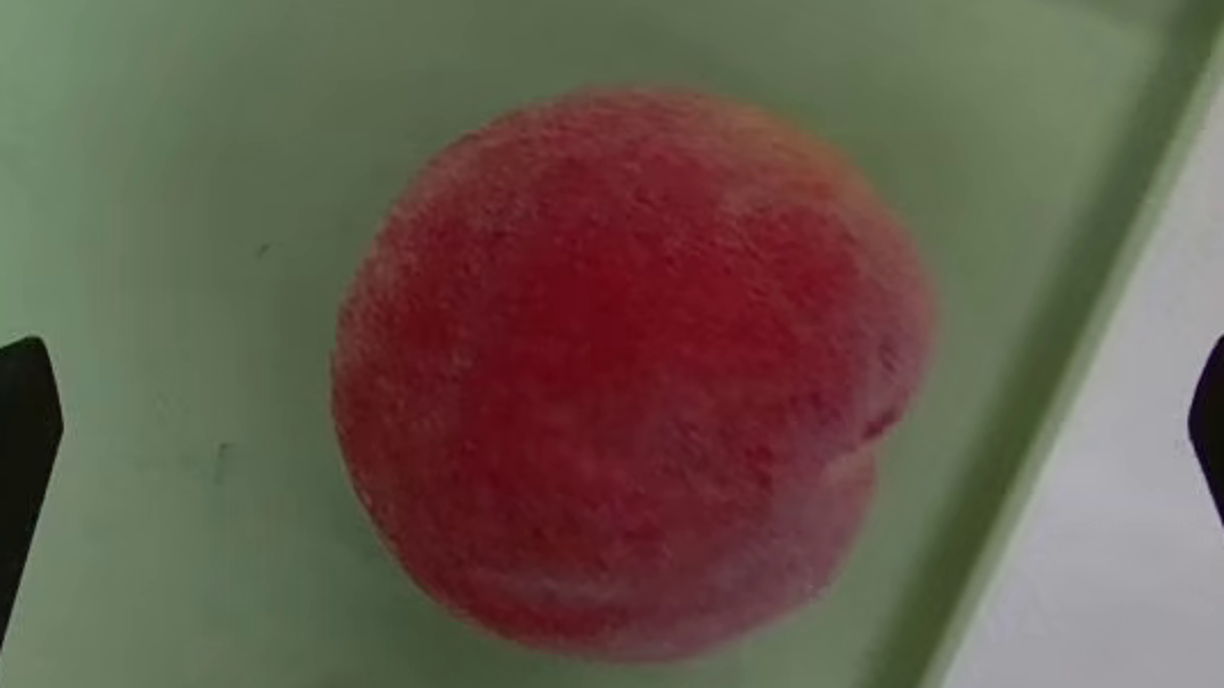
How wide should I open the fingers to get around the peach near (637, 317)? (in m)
0.06
